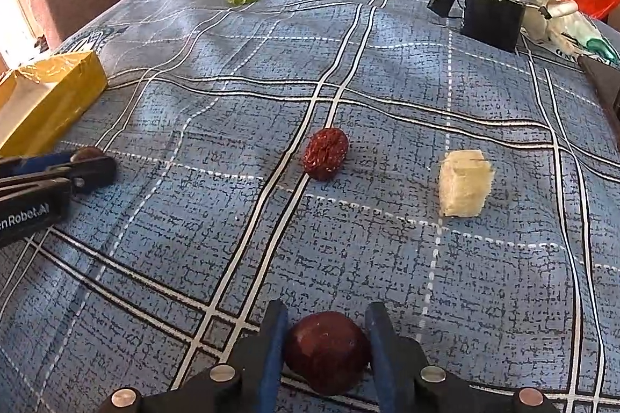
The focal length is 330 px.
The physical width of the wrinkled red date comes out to 2 cm.
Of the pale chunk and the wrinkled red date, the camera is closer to the pale chunk.
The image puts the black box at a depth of 21 cm.
